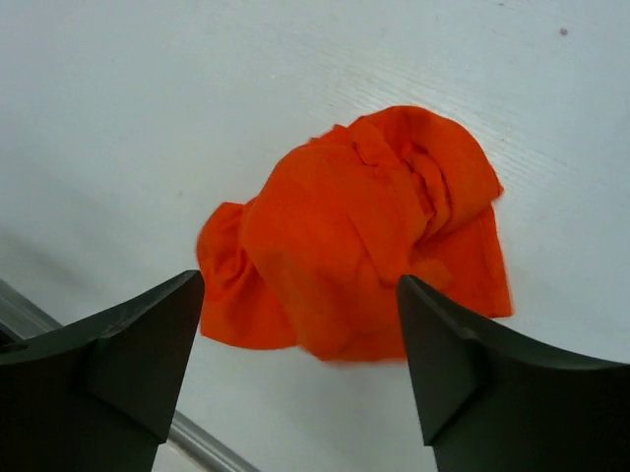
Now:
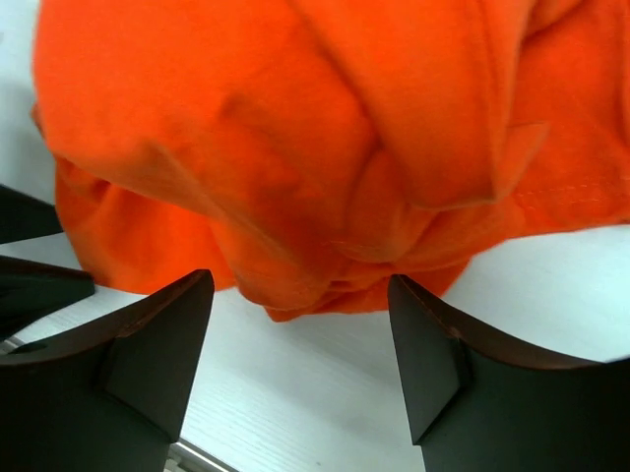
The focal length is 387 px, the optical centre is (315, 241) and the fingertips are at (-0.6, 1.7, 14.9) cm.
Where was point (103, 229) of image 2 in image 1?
[225, 307]
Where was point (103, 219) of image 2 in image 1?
[227, 302]
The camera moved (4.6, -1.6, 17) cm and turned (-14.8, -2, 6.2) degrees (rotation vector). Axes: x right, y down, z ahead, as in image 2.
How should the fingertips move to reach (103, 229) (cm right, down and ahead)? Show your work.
In image 1: (225, 307)
Lens distortion: small
Without the rotation = (225, 307) rotated by (14.8, 2, -6.2) degrees = (242, 215)
Shift in x = 242 - 103 = 139 px
Pixels from centre = 242 - 315 = -73 px
Depth = (focal length · move right - pixels from centre · move ahead) / shift = (387 · 4.6 - (-73) · 17) / 139 = (1780.2 - (-1241)) / 139 = 3021.2 / 139 = 21.7 cm
Right of the camera = (x - centre x) · depth / focal length = (103 - 315) · 21.7 / 387 = -11.9 cm
Down from the camera = (y - centre y) · depth / focal length = (229 - 241) · 21.7 / 387 = -0.7 cm
Offset = (right, down, depth) - fingertips = (-11.9, -0.7, 21.7) - (-0.6, 1.7, 14.9) = (-11.3, -2.4, 6.8) cm
Would closing now pinch that exact spot? no
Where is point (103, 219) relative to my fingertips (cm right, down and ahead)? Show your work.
In image 1: (227, 302)
Lens distortion: small
Without the rotation = (227, 302) rotated by (14.8, 2, -6.2) degrees = (244, 210)
Shift in x = 244 - 103 = 141 px
Pixels from centre = 244 - 315 = -71 px
Depth = (focal length · move right - pixels from centre · move ahead) / shift = (387 · 4.6 - (-71) · 17) / 141 = (1780.2 - (-1207)) / 141 = 2987.2 / 141 = 21.2 cm
Right of the camera = (x - centre x) · depth / focal length = (103 - 315) · 21.2 / 387 = -11.6 cm
Down from the camera = (y - centre y) · depth / focal length = (219 - 241) · 21.2 / 387 = -1.2 cm
Offset = (right, down, depth) - fingertips = (-11.6, -1.2, 21.2) - (-0.6, 1.7, 14.9) = (-11.0, -2.9, 6.3) cm
Would closing now pinch that exact spot? no
